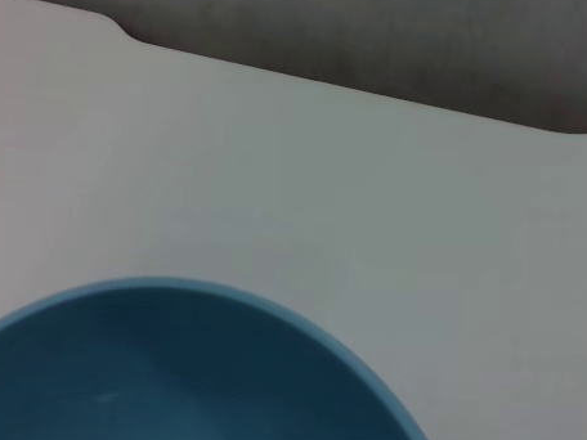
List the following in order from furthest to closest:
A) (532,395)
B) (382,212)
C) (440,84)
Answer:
(440,84)
(382,212)
(532,395)

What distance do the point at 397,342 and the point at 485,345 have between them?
0.135 feet

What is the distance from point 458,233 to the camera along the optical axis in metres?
0.430

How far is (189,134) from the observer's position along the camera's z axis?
19.61 inches

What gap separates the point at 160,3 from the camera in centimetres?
57.5

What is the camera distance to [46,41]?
57.8 cm

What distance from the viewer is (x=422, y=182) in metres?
0.461

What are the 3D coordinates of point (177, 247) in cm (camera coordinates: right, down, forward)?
(-6.4, 1.5, 42.6)

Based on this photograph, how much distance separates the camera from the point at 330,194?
455mm

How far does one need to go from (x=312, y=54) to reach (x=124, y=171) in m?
0.172

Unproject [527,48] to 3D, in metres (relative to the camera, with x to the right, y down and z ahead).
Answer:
(0.148, -0.109, 0.501)

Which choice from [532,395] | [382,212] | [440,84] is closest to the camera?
[532,395]

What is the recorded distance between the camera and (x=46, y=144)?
1.621ft

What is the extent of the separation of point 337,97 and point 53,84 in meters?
0.200

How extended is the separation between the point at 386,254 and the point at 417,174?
0.226 feet

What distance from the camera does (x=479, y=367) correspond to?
36.8 cm

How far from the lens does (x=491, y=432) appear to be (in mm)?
344

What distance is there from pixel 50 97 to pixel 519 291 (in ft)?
1.088

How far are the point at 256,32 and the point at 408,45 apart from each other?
0.113 meters

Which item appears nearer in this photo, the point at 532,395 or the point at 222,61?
the point at 532,395

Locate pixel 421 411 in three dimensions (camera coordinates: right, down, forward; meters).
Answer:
(0.056, 0.084, 0.351)

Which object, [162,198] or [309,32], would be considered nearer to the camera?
[162,198]

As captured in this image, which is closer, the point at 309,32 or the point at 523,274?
the point at 523,274
